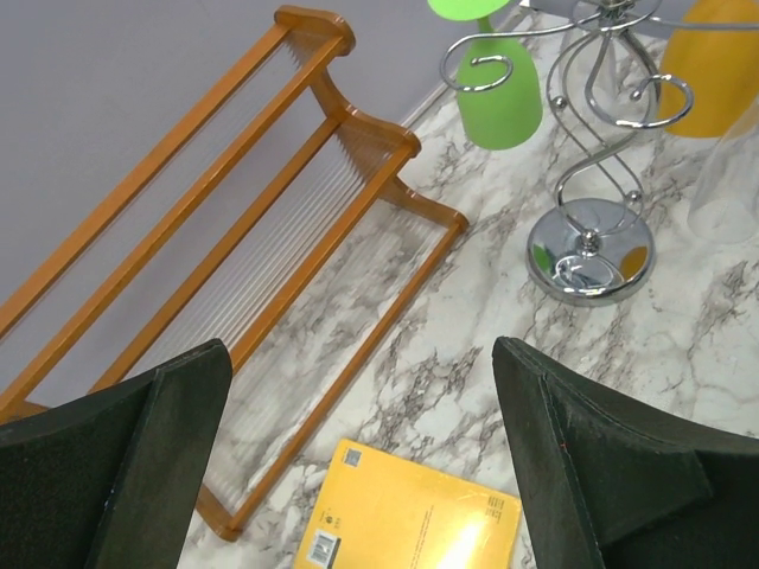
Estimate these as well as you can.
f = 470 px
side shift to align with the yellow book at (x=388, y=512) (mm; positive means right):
+13
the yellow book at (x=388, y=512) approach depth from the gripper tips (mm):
55
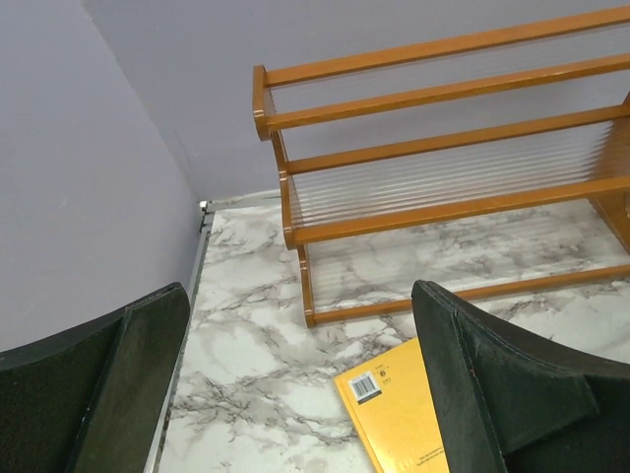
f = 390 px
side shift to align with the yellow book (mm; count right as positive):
+92
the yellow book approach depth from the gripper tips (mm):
78
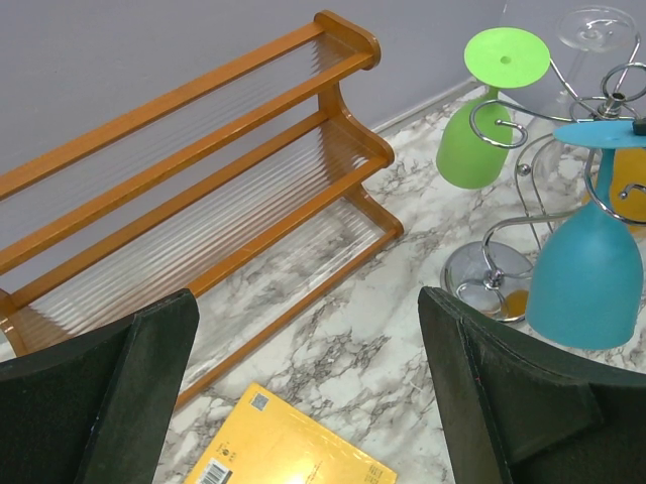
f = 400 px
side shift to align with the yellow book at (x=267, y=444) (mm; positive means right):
-65
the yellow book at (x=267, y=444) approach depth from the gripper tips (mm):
45
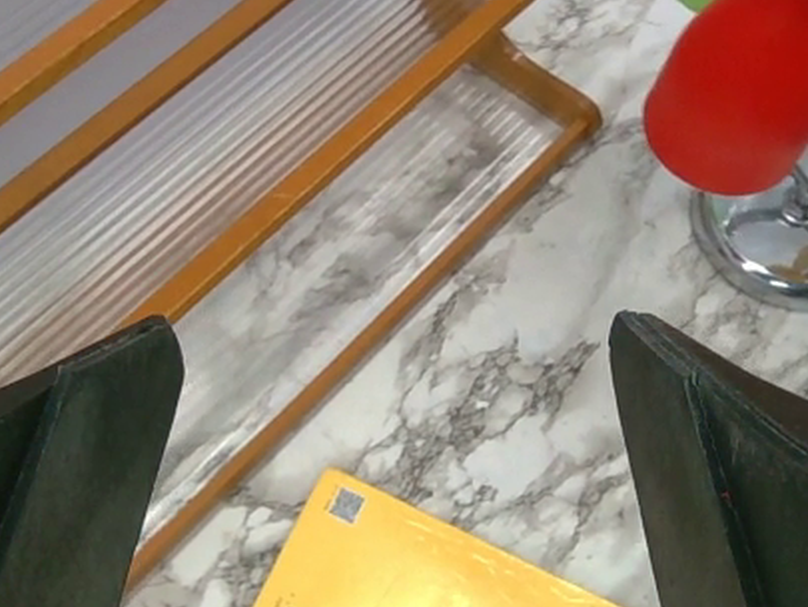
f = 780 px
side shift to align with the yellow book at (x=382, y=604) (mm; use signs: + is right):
-22
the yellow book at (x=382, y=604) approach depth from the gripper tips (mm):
48
